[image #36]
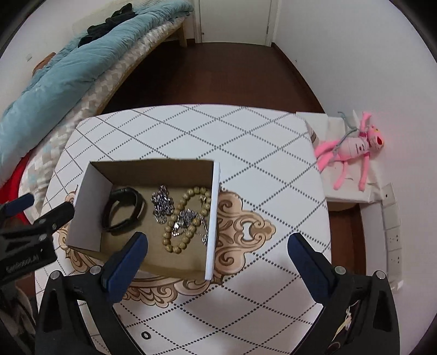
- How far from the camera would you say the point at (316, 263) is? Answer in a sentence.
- Relative to the camera, the point at (316, 263) sits at a depth of 7.0 centimetres.
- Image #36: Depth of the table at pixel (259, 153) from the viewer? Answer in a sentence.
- The distance from the camera to the table at pixel (259, 153) is 26.2 centimetres.
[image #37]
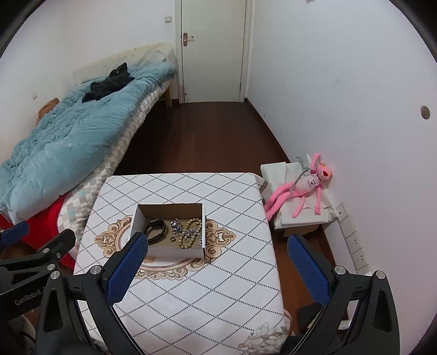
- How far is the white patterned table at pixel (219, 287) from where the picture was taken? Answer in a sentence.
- The camera's distance to the white patterned table at pixel (219, 287) comes out to 33.6 centimetres.
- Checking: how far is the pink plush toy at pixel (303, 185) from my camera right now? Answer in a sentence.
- In this image, the depth of the pink plush toy at pixel (303, 185) is roughly 80.7 centimetres.
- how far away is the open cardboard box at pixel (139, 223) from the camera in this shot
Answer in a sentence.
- The range from the camera to the open cardboard box at pixel (139, 223) is 40.2 centimetres.
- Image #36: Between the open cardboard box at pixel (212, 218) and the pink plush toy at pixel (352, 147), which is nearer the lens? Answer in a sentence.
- For the pink plush toy at pixel (352, 147) versus the open cardboard box at pixel (212, 218), closer to the camera is the open cardboard box.
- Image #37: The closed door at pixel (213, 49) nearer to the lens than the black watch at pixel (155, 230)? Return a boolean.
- False
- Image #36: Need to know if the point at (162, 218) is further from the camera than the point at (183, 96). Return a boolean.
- False
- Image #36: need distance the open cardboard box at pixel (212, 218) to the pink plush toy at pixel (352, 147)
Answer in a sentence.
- A string stretched from the open cardboard box at pixel (212, 218) to the pink plush toy at pixel (352, 147) would measure 66.3 centimetres.
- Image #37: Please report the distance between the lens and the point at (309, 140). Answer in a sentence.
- Measured from the camera, the point at (309, 140) is 90.7 centimetres away.
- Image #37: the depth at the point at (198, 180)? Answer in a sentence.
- From the lens, the point at (198, 180) is about 55.5 centimetres away.
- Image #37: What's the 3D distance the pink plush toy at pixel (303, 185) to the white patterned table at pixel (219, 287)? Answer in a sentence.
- In the real scene, the pink plush toy at pixel (303, 185) and the white patterned table at pixel (219, 287) are separated by 69.1 centimetres, point to point.
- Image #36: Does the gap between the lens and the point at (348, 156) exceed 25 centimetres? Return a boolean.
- True
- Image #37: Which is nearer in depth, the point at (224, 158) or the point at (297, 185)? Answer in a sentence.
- Of the point at (297, 185) and the point at (224, 158), the one nearer the lens is the point at (297, 185).
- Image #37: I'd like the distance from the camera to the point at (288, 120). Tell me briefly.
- The depth of the point at (288, 120) is 114.0 centimetres.
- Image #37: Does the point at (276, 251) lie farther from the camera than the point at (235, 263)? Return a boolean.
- True
